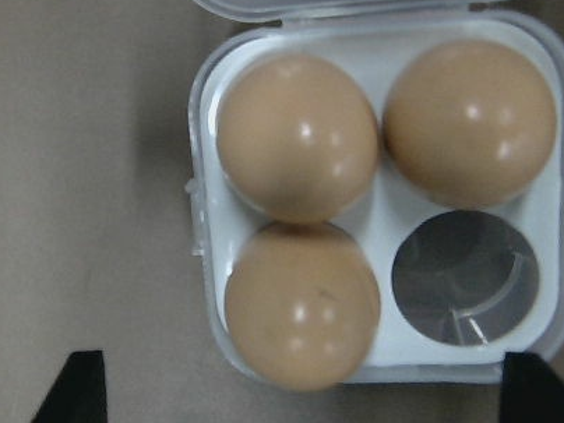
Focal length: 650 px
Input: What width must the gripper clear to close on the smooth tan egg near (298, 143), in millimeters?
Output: Approx. 39 millimeters.
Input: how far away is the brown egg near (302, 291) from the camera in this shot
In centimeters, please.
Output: Approx. 15.9 centimeters.
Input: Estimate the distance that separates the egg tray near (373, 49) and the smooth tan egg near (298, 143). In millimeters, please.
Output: Approx. 37 millimeters.
